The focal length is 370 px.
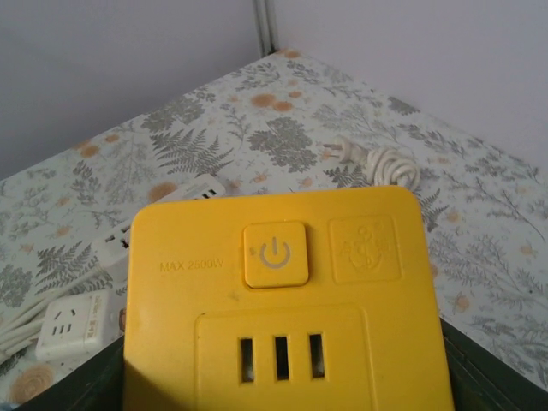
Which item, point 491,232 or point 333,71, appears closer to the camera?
point 491,232

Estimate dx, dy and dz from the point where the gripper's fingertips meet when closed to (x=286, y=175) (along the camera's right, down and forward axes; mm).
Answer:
(12, -74, 393)

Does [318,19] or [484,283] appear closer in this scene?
[484,283]

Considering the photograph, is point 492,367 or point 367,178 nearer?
point 492,367

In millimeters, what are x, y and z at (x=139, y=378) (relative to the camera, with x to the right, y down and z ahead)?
(-24, 31, 65)

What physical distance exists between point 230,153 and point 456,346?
48.3cm

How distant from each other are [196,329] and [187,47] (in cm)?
69.6

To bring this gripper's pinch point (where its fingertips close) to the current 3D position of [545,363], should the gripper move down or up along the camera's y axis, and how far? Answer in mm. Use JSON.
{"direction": "down", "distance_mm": 98}

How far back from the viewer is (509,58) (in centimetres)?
40.6

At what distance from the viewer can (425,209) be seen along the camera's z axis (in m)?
0.422

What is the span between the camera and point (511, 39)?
0.393 meters

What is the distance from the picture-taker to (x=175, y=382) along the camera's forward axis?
0.064 m

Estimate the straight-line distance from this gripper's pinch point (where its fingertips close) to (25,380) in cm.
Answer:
37.1

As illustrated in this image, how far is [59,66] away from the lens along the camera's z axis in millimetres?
569

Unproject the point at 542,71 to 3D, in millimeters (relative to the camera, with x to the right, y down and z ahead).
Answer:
(290, -145, 385)

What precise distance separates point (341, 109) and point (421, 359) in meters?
0.545

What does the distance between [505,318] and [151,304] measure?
36.0 centimetres

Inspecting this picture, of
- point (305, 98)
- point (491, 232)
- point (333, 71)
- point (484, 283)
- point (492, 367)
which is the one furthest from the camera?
point (333, 71)

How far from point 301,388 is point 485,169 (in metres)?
0.476

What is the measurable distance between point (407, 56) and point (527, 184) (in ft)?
0.782

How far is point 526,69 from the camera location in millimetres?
398

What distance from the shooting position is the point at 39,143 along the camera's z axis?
0.610 meters

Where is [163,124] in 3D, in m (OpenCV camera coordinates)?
(-0.179, -0.132, 0.606)

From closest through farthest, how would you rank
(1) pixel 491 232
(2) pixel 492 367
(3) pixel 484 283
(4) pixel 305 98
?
(2) pixel 492 367 → (3) pixel 484 283 → (1) pixel 491 232 → (4) pixel 305 98

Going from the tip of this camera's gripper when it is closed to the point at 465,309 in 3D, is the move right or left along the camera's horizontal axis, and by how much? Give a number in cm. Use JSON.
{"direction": "right", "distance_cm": 17.5}

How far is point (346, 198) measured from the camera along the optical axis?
0.073m

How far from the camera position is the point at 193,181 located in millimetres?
458
